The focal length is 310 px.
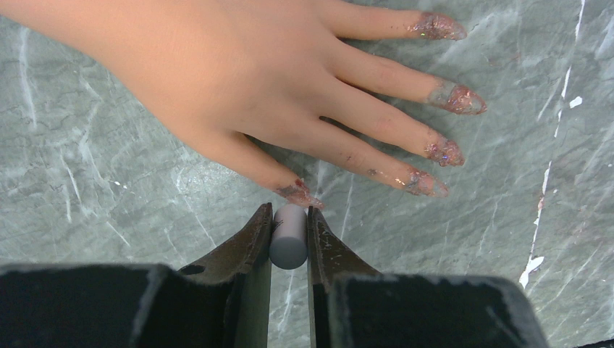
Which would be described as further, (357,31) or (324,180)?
(324,180)

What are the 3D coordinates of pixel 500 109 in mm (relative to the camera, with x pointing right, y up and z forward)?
(110, 38, 175)

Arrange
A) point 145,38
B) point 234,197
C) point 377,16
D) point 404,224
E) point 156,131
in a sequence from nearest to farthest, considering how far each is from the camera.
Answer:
point 145,38 → point 377,16 → point 156,131 → point 234,197 → point 404,224

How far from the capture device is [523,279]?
245 mm

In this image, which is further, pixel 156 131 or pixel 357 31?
pixel 156 131

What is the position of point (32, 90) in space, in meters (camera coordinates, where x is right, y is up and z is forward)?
(-0.127, 0.040, 0.144)

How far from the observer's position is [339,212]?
0.640 ft

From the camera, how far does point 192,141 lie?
5.47 inches

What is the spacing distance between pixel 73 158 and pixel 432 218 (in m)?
0.213

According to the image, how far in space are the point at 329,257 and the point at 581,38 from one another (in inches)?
7.24

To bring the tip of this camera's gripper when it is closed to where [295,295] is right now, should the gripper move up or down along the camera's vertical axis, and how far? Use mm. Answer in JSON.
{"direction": "down", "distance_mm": 68}

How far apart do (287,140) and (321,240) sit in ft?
0.187

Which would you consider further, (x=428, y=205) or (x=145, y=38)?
(x=428, y=205)

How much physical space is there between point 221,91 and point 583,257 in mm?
293

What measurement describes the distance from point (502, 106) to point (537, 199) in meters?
0.080

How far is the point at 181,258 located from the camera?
197mm

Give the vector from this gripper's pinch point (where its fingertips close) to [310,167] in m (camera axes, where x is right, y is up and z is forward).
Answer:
(0.009, 0.022, 0.029)

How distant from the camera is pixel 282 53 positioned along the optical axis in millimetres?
120

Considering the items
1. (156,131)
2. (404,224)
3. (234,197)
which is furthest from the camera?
(404,224)

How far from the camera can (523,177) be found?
0.199 metres

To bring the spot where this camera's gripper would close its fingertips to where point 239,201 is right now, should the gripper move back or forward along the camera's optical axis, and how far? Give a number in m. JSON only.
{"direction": "forward", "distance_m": 0.034}

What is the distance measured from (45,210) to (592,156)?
0.331m

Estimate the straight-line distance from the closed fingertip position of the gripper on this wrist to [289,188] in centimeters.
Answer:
1.6

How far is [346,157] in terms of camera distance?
150 mm

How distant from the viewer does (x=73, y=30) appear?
0.105m

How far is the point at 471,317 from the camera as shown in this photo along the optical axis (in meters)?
0.032

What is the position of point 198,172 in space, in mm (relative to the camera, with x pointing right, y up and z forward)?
(-60, 2, 172)
